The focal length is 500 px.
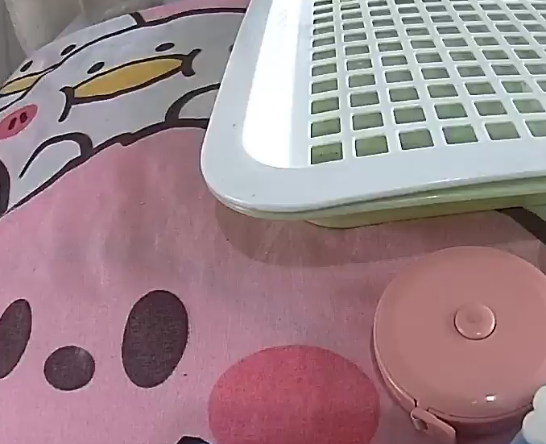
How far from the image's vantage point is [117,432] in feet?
0.419

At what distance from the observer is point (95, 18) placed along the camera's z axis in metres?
0.393

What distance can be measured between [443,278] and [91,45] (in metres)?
0.330

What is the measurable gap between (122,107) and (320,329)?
0.571 feet

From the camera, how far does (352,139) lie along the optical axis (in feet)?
0.579

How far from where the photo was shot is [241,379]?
0.427 ft

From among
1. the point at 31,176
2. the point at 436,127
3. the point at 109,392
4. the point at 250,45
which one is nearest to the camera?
the point at 109,392

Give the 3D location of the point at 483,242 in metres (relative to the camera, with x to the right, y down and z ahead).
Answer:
(0.064, 0.005, 0.142)

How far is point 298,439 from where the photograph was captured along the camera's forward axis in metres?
0.114

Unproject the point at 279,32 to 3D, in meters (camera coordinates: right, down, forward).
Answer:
(-0.001, -0.090, 0.227)

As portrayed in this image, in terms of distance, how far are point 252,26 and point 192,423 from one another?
169 millimetres

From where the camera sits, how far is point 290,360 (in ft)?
0.428

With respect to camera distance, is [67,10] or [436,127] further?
[67,10]

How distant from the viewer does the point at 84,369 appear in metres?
0.146

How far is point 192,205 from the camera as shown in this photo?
0.183 metres

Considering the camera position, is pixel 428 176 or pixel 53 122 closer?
pixel 428 176

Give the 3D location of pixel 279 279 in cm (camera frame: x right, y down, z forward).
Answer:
(0.2, 1.7, 15.1)

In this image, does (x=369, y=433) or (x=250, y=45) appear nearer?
(x=369, y=433)

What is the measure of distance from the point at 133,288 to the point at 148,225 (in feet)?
0.091

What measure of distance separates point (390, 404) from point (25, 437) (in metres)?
0.114

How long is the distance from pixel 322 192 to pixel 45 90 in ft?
0.860

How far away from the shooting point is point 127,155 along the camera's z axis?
21.5cm

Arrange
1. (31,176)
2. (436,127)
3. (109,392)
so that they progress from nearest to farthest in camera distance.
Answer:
1. (109,392)
2. (436,127)
3. (31,176)
